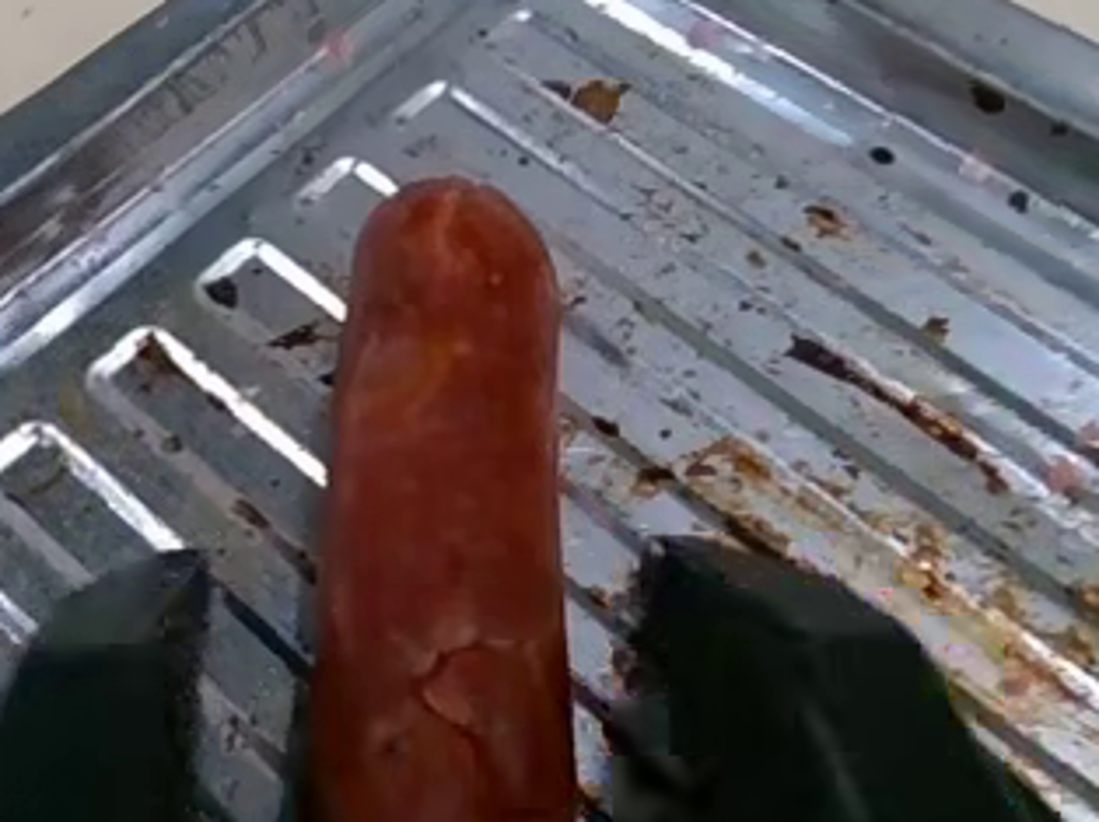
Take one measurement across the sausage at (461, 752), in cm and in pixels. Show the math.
Real size ≈ 1.7 cm
Edges: (303, 741), (572, 761)
Size in the image = √((572 - 303)² + (761 - 741)²) = 270 px
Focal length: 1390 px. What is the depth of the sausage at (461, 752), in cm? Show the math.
Distance = focal length × real size / size in the image = 1390 × 1.7 / 270 = 8.8 cm
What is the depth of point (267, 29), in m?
0.14
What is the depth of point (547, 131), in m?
0.14
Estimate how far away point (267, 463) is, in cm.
11.7
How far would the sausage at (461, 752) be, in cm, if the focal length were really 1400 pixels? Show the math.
Distance = focal length × real size / size in the image = 1400 × 1.7 / 270 = 8.8 cm
